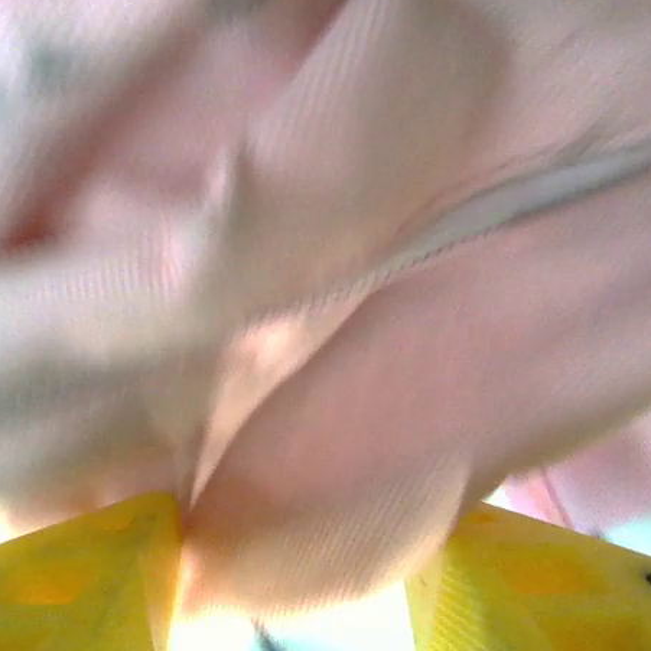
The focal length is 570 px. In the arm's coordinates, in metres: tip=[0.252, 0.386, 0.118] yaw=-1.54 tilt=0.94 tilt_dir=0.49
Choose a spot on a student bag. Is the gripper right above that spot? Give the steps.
Student bag: pixel (361, 435)
Going straight down, the gripper lands at: (286, 521)
Offset right in the image ≈ 0.019 m
Offset up in the image ≈ 0.010 m
Image right, in the arm's axes = (cos(yaw), sin(yaw)) = (cos(-1.54), sin(-1.54)) = (0.031, -1.000)
Image up, in the arm's axes = (-sin(yaw), cos(yaw)) = (1.000, 0.031)
Move = offset right * image right + offset up * image up = 0.019 * (0.031, -1.000) + 0.010 * (1.000, 0.031) = (0.011, -0.019) m
Goal = tip + move = (0.252, 0.386) + (0.011, -0.019) = (0.263, 0.367) m
Distance to move = sqrt(0.011^2 + (-0.019)^2) = 0.022 m
Lined up (within 0.02 m)? 0.022 >= 0.02, so no
